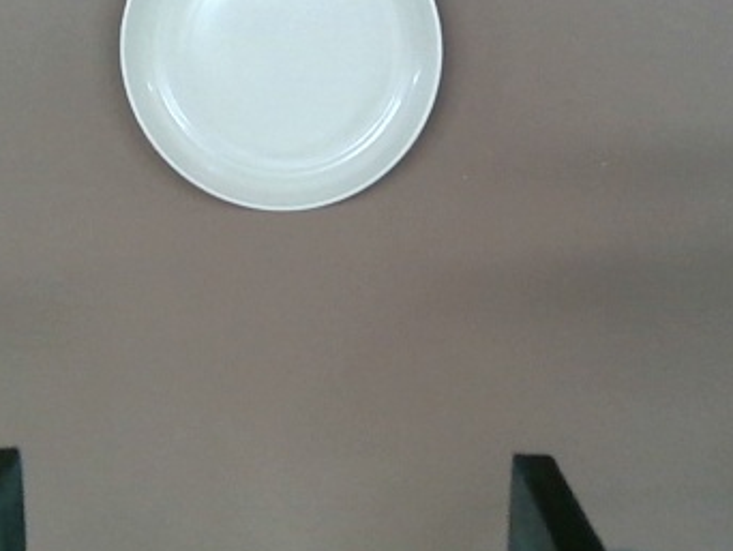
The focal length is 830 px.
[request] Relative to the claw's center line in the wrist camera, how far up or down is the plate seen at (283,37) in inches? Roughly is fine.
[reply] up by 4 inches
[request] Please estimate how far the plate lies ahead of the gripper tips along its pointing axis. Report lengths in inches. Roughly is fine.
[reply] 15 inches
